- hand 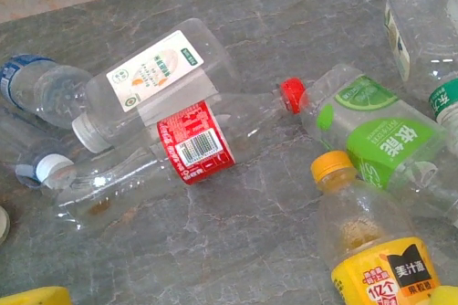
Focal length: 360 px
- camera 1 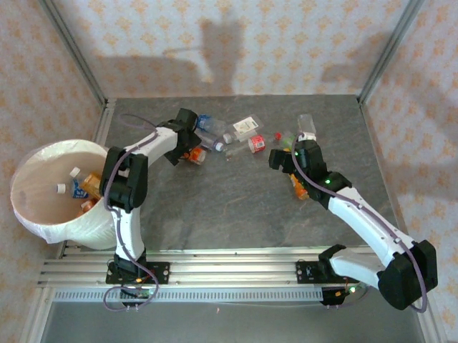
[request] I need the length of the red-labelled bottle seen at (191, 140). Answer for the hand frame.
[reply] The longest visible dimension of the red-labelled bottle seen at (191, 140) is 0.221 meters.
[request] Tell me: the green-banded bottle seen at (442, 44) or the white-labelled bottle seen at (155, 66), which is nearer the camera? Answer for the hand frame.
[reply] Of the green-banded bottle seen at (442, 44) and the white-labelled bottle seen at (155, 66), the lower depth value goes to the green-banded bottle.
